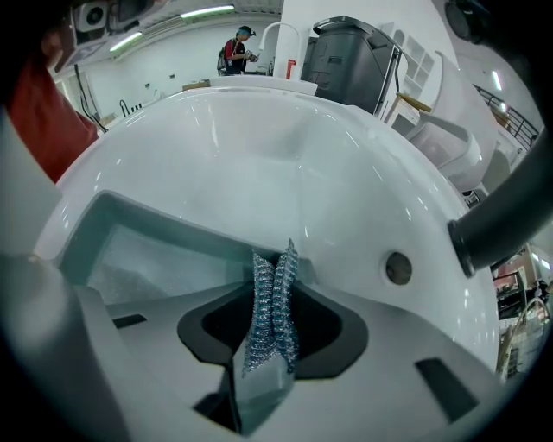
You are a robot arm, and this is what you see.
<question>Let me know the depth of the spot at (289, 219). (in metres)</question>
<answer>0.164 meters</answer>
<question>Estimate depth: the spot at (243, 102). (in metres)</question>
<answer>0.169 meters</answer>
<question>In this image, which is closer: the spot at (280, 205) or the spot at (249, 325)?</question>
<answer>the spot at (249, 325)</answer>
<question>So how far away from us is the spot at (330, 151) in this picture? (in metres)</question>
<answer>0.161 meters</answer>
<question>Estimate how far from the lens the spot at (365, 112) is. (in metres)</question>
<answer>0.192 meters</answer>
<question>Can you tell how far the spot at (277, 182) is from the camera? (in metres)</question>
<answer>0.194 meters</answer>
